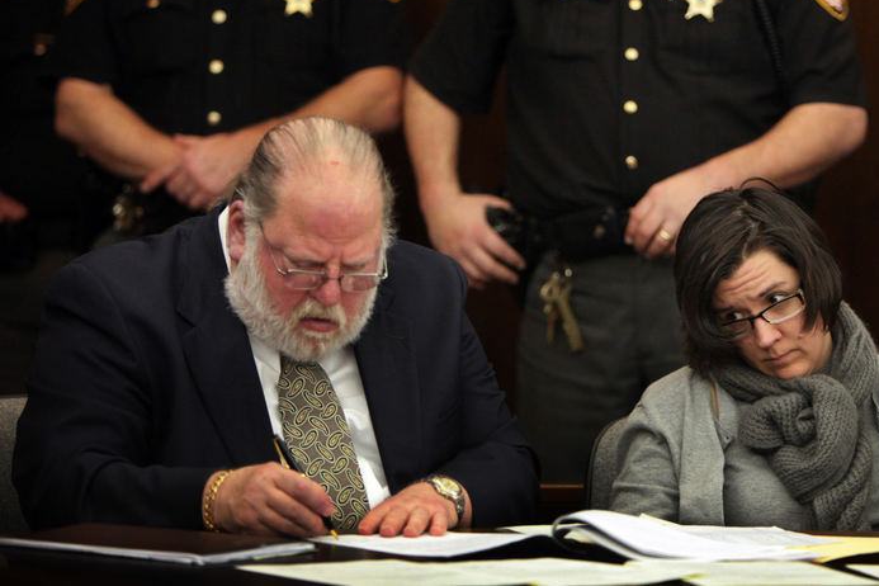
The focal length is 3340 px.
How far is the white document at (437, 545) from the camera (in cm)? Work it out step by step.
Opposite edges: (314, 542), (517, 542)
Real size ~ 26.3 cm
Size in pixels = 517 - 314 = 203 px
Depth = focal length * real size / size in pixels = 3340 * 26.3 / 203 = 432.7 cm
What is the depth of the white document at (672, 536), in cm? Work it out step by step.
Opposite edges: (553, 527), (817, 555)
Real size ~ 34.0 cm
Size in pixels = sqrt((817 - 553)**2 + (555 - 527)**2) = 265 px
Depth = focal length * real size / size in pixels = 3340 * 34.0 / 265 = 428.5 cm
